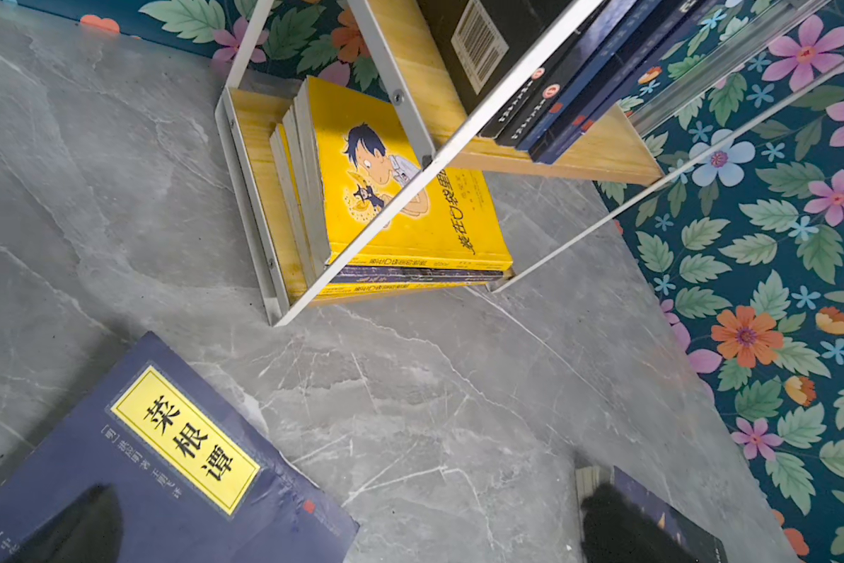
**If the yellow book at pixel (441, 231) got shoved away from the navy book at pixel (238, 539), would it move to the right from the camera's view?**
yes

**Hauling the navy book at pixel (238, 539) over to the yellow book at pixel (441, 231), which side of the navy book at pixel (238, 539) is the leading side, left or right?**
right

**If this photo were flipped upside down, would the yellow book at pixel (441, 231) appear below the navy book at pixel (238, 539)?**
yes

